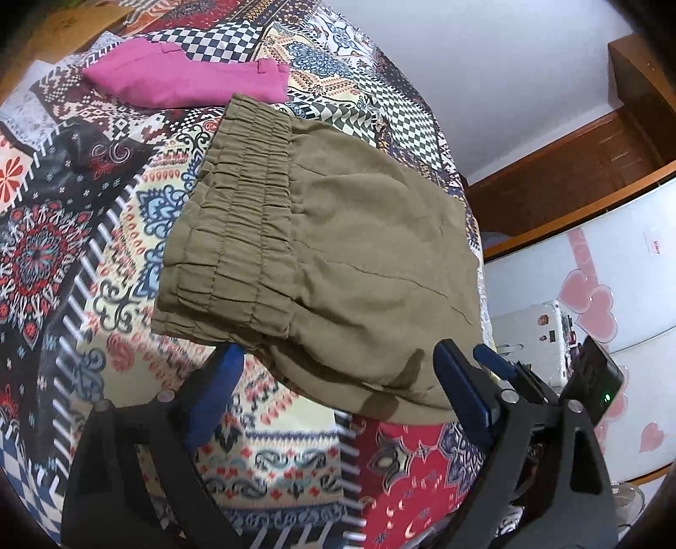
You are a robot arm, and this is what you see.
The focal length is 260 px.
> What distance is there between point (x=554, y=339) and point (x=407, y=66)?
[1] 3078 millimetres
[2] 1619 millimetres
2
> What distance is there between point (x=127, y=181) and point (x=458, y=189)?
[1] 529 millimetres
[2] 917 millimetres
1
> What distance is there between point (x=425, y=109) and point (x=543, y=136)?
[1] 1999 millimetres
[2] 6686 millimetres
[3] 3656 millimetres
1
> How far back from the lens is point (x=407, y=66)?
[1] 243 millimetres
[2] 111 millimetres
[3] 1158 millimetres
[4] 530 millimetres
3
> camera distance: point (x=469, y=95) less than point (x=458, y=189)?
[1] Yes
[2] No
2
